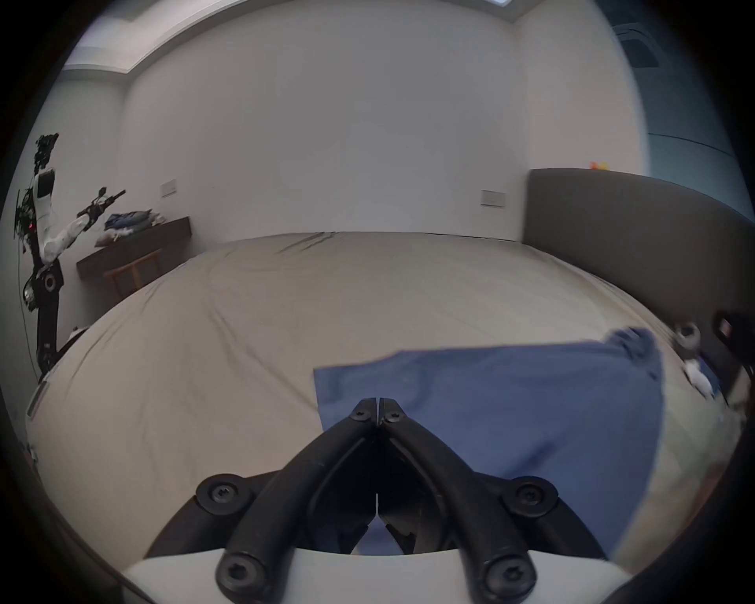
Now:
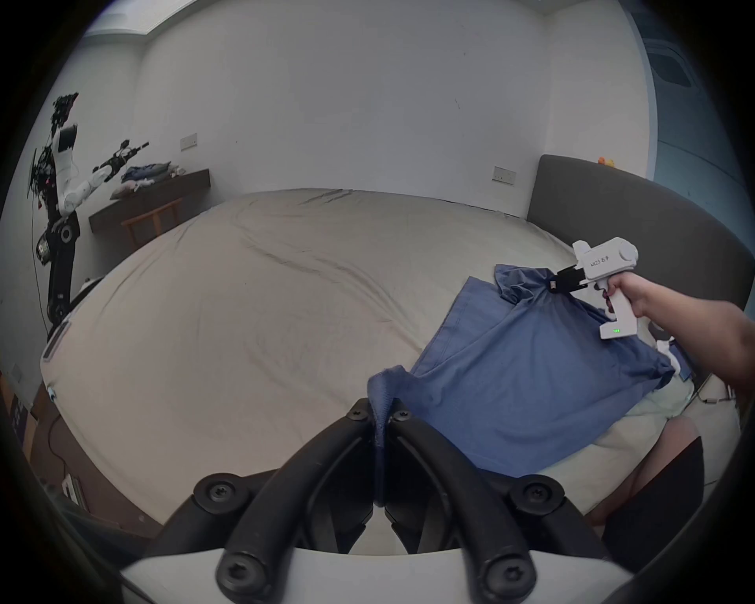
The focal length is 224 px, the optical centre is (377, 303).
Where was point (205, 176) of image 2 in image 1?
[186, 224]
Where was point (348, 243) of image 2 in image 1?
[315, 305]
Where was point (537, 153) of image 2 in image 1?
[523, 169]
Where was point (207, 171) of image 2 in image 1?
[187, 219]
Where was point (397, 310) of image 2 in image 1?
hidden
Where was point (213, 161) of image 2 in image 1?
[193, 208]
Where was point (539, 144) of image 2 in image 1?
[523, 159]
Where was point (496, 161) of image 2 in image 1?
[483, 184]
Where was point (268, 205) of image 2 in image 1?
[243, 255]
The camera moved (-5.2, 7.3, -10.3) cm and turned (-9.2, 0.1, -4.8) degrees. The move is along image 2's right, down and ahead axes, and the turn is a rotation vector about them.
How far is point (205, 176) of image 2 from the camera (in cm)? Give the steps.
Same point in image 1: (186, 224)
Lens distortion: too large to triangulate
Estimated depth ≈ 106.7 cm
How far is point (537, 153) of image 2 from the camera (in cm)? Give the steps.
Same point in image 1: (523, 169)
Lens distortion: too large to triangulate
Estimated depth ≈ 103.1 cm
